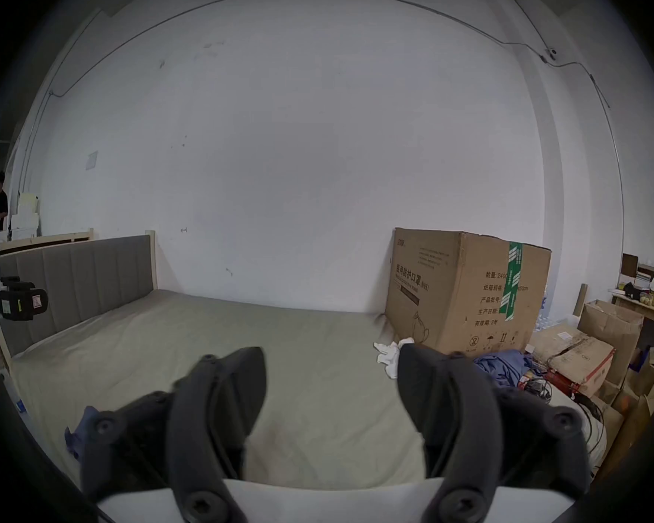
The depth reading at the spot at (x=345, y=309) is 119.5 cm.
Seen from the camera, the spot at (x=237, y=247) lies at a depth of 113.1 cm.
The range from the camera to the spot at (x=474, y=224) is 112.1 cm.
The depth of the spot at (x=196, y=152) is 103.2 cm.
